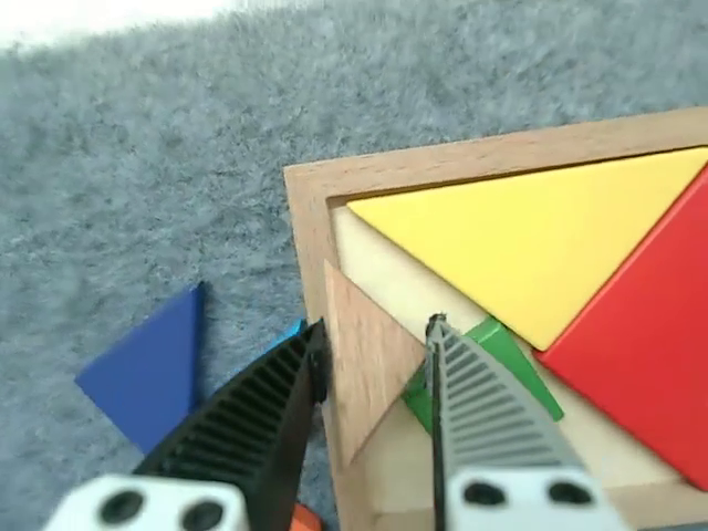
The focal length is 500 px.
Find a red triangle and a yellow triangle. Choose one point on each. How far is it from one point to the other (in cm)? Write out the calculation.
Red triangle: pixel (643, 332), depth ≈ 13.9 cm
Yellow triangle: pixel (530, 238), depth ≈ 13.4 cm
Gap across the image ≈ 4.2 cm
Depth gap = 13.9 - 13.4 = 0.5 cm
Straight-line distance = √(gap across the image² + depth gap²) = √(4.2² + 0.5²) = 4.2 cm
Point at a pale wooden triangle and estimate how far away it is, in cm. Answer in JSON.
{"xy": [365, 388], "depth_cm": 12.4}
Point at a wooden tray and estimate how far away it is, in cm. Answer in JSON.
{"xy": [309, 221], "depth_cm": 13.6}
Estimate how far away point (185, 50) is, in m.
0.136
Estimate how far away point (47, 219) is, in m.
0.146
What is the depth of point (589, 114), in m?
0.137
